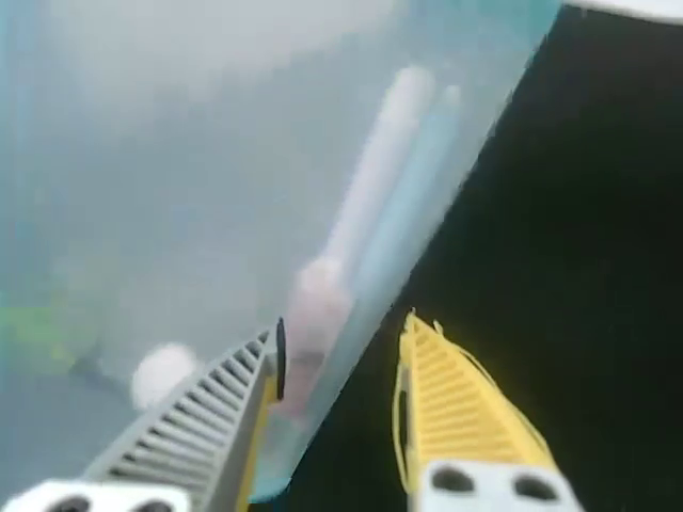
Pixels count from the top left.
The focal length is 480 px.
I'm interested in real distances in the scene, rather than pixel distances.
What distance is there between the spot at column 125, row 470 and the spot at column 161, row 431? 0.9 centimeters
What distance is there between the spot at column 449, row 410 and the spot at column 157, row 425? 5.3 centimeters
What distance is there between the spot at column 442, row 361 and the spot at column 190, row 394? 5.3 centimeters
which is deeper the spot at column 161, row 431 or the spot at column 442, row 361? The spot at column 442, row 361
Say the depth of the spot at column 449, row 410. 9.3 centimeters
